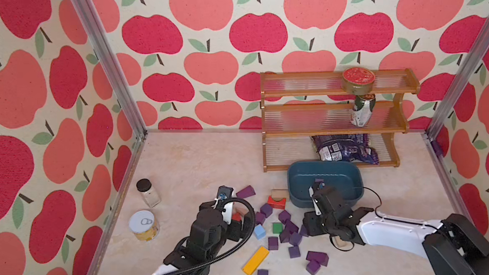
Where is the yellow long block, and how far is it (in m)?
(259, 256), 0.901 m
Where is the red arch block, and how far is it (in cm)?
(280, 205), 99.6 cm
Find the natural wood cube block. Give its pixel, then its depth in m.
(278, 195), 1.014 m
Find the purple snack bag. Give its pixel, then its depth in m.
(329, 147), 1.089 m
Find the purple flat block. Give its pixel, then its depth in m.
(323, 259), 0.881 m
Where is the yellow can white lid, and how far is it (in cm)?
(142, 223), 91.3 cm
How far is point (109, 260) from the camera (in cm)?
90.3
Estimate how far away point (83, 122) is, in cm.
89.1
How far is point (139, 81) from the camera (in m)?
1.093
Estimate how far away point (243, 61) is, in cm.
104.9
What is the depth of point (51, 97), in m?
0.762
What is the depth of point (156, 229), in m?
0.942
